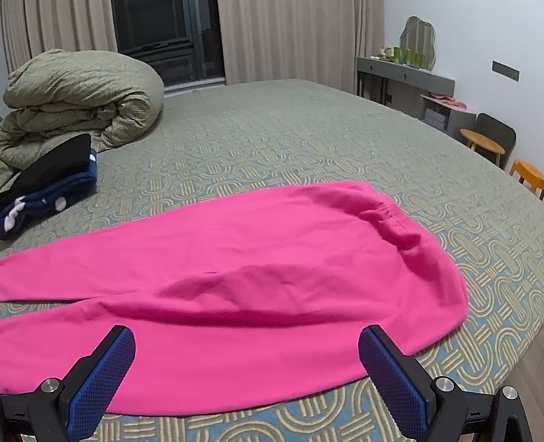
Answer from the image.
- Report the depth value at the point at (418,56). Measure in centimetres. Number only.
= 195
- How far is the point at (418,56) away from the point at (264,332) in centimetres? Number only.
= 279
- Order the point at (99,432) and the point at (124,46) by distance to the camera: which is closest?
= point at (99,432)
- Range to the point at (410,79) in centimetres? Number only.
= 189
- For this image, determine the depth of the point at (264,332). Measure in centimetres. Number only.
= 26
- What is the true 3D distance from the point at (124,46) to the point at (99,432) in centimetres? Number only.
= 243
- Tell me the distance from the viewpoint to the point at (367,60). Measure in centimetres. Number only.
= 222
